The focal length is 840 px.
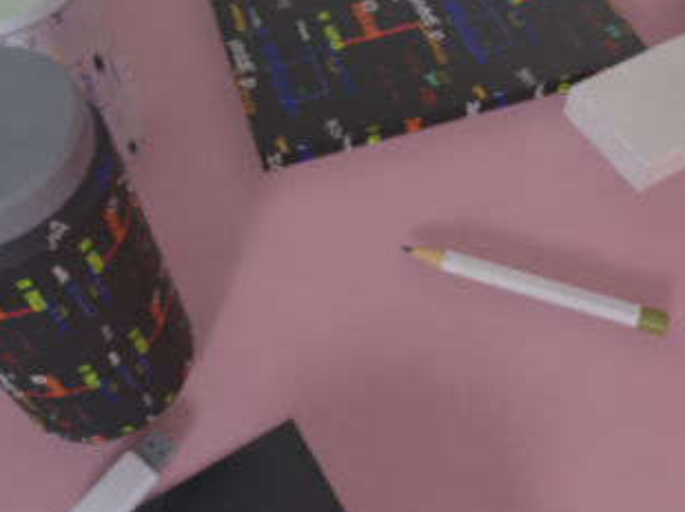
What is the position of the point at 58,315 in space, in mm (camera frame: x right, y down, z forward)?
(-83, 17, 253)

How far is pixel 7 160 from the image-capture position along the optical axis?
22.0 cm

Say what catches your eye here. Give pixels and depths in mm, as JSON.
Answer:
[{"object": "pencil", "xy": [546, 289], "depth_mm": 352}, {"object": "book", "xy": [411, 32], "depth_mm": 434}, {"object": "box", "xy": [681, 100], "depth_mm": 387}, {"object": "USB stick", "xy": [116, 495], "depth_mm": 318}]

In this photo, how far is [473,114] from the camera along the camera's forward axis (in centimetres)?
41.4

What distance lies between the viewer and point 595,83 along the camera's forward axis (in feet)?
1.297

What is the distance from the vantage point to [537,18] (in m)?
0.435

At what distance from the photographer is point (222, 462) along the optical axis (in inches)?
12.99

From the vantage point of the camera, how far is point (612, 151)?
1.274 feet

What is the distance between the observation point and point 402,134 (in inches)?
16.14

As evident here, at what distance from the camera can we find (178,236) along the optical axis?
0.387 m
